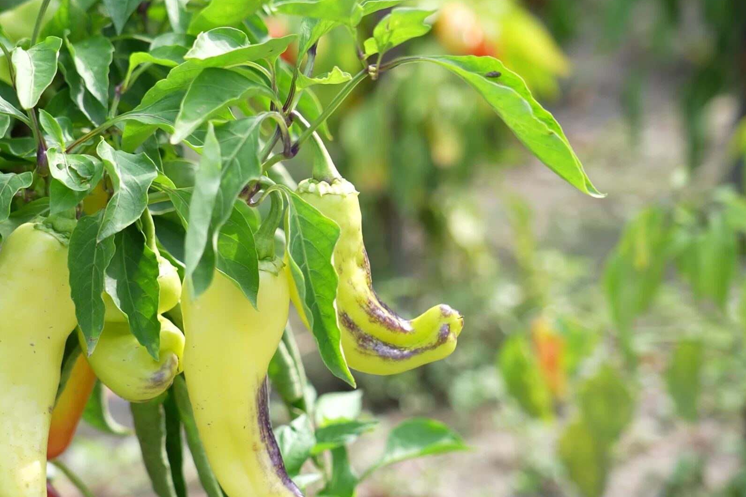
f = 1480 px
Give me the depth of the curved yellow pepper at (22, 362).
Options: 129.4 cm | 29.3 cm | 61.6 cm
61.6 cm
